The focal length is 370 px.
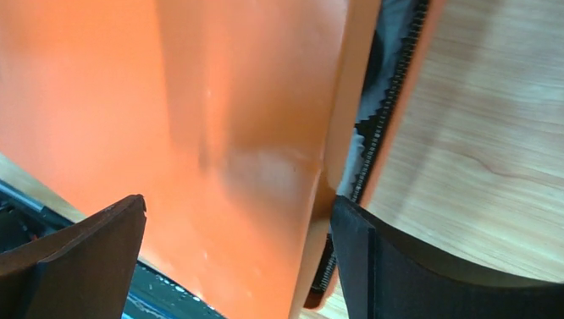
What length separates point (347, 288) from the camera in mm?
127

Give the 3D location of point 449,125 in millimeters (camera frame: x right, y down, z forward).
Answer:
(90, -18, 205)

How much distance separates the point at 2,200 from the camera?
0.488 meters

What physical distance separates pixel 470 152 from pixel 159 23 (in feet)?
0.566

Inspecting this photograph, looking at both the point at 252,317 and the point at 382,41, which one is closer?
the point at 382,41

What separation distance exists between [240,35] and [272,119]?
0.103ft

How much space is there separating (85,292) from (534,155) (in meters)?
0.210

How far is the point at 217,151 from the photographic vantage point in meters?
0.154

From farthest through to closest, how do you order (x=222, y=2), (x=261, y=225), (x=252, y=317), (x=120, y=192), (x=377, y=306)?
(x=120, y=192), (x=252, y=317), (x=261, y=225), (x=222, y=2), (x=377, y=306)

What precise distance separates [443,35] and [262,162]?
116mm

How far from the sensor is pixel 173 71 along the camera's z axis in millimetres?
150

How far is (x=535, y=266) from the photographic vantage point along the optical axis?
0.221 metres

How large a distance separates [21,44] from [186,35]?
145mm

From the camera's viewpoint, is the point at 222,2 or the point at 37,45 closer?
the point at 222,2

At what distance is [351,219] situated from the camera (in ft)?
0.408

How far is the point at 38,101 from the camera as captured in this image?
0.226 meters

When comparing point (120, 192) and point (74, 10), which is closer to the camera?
point (74, 10)

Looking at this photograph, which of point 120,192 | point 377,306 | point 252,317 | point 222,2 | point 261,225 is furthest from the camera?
point 120,192

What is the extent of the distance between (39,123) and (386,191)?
0.240m

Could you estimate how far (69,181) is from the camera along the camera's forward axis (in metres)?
0.247

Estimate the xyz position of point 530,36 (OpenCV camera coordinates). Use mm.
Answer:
(112, -56, 173)

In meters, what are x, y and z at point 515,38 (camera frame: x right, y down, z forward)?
(0.107, -0.056, 0.176)

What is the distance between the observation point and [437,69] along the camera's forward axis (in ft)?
0.639
